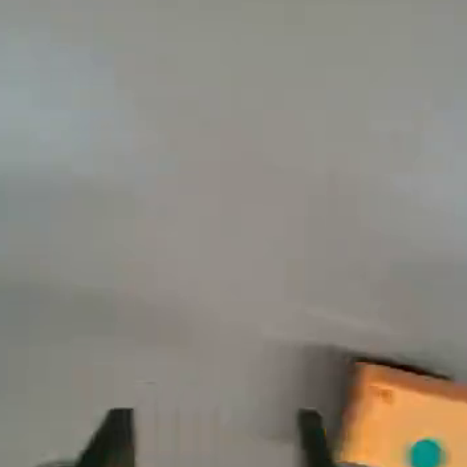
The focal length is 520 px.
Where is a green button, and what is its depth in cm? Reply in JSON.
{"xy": [425, 454], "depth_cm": 30.7}
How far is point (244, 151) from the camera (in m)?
0.350
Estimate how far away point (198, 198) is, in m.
0.357
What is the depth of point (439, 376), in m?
0.362
